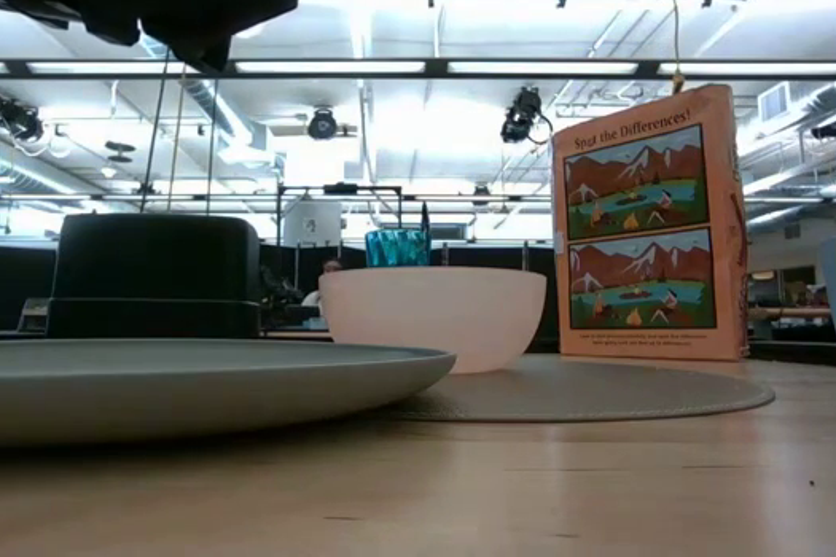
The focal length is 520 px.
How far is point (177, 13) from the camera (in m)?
0.266
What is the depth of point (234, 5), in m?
0.254
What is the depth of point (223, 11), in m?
0.257
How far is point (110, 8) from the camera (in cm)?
22.3
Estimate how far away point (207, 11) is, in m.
0.260
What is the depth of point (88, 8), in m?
0.247
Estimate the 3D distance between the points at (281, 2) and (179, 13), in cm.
5.9
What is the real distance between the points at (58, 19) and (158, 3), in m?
0.095
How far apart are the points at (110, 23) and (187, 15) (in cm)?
3.8
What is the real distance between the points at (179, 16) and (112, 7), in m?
0.048
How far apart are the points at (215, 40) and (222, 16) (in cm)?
1.9
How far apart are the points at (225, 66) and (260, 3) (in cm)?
9.7
